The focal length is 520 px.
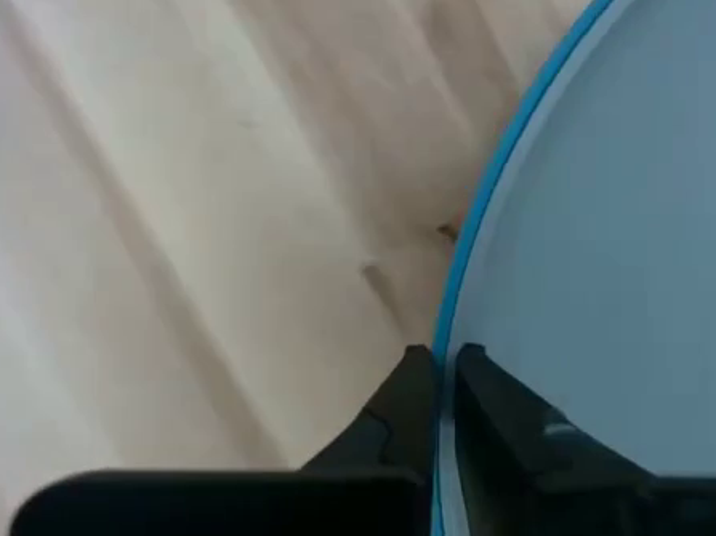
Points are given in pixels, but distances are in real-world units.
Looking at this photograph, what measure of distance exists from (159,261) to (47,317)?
0.130ft

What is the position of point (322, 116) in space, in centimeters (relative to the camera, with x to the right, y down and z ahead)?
(-0.9, -4.2, 14.1)

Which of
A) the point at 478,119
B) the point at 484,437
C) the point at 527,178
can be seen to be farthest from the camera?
the point at 478,119

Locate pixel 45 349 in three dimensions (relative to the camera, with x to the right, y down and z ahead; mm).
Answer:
(-93, 24, 160)

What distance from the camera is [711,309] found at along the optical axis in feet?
0.359

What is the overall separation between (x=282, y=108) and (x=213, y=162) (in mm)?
25

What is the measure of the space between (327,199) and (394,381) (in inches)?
2.84

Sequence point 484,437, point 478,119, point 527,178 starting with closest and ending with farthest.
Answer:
point 484,437, point 527,178, point 478,119

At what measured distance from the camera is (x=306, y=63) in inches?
5.53

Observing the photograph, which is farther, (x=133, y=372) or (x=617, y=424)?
(x=133, y=372)

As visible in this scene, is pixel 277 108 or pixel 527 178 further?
pixel 277 108

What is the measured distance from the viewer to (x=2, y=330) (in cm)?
16.1

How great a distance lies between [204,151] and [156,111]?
1.8cm

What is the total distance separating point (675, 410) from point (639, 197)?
49mm

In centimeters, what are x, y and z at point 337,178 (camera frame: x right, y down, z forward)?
(-0.5, -2.5, 14.2)

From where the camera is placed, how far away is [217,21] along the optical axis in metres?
0.143

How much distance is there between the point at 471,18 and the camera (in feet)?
0.437

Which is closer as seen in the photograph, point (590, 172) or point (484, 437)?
point (484, 437)

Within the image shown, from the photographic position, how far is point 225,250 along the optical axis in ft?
0.488

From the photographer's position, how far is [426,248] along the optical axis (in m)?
0.140

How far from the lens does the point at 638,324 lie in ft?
0.356

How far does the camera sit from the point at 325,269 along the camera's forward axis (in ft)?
0.476

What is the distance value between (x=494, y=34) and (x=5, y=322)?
6.45 inches
